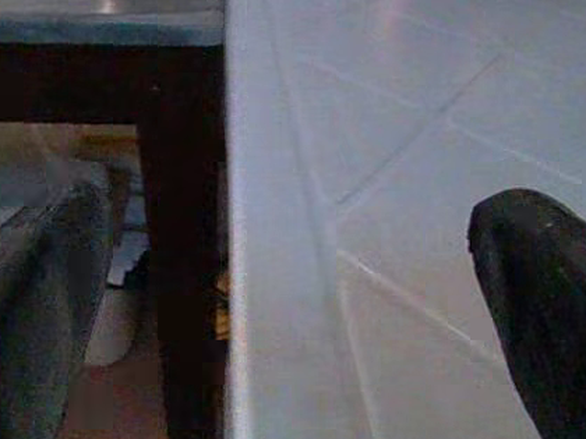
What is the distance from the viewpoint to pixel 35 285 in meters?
0.071

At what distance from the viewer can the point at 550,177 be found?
0.766 feet

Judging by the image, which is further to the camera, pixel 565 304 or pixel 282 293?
pixel 282 293

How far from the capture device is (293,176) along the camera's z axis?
0.733ft

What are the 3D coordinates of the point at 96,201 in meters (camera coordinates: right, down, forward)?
(-0.035, -0.003, 0.097)

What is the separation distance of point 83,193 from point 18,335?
0.105 ft

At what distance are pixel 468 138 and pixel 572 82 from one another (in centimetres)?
9.6

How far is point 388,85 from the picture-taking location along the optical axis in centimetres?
28.9

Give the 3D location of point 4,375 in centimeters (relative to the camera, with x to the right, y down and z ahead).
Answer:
(-3.4, 1.8, 6.5)

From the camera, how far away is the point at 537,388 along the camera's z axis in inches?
3.43

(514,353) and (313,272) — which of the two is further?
(313,272)

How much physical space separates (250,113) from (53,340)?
0.196 m

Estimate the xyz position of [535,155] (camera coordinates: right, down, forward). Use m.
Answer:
(0.101, -0.027, 0.245)

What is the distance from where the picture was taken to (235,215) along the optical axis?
7.92 inches

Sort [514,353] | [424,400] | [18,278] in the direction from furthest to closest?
[424,400]
[514,353]
[18,278]

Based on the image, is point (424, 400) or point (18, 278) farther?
point (424, 400)

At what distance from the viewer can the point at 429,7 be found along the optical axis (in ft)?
1.283

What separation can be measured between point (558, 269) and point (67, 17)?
0.325m

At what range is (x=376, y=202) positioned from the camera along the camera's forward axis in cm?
21.1

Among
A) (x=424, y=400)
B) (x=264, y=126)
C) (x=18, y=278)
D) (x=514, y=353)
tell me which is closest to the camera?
(x=18, y=278)

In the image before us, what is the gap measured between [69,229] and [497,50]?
1.021 ft

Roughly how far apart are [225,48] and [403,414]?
24.1 cm

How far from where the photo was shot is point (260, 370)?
151 millimetres
